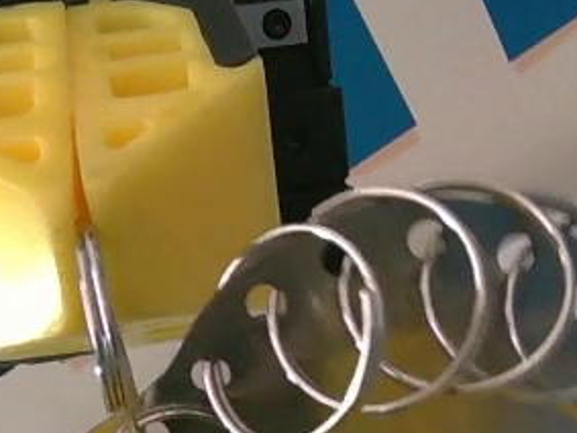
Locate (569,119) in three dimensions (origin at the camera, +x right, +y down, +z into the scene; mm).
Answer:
(284, -96, 835)

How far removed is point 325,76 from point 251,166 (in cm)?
7.7

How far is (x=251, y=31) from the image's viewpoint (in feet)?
0.565

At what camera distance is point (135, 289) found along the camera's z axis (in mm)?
87

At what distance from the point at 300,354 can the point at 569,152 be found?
807 millimetres

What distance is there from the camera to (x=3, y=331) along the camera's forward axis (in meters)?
0.090

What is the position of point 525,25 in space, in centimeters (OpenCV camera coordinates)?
(22.4, -17.9, 79.3)

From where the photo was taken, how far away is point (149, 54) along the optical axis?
0.117 m

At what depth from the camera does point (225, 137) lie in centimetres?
9.9

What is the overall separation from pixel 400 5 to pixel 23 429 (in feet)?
1.764

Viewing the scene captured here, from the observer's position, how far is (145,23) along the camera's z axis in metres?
0.127

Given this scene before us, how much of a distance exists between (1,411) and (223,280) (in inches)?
28.85

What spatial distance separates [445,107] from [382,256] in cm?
71.7

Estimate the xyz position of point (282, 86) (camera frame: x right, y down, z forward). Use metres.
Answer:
(-0.001, -0.027, 0.171)

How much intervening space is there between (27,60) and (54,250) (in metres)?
0.045

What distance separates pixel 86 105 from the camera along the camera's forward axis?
0.101 m

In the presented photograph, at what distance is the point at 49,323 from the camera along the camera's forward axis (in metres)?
0.085

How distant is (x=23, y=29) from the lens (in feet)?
0.421
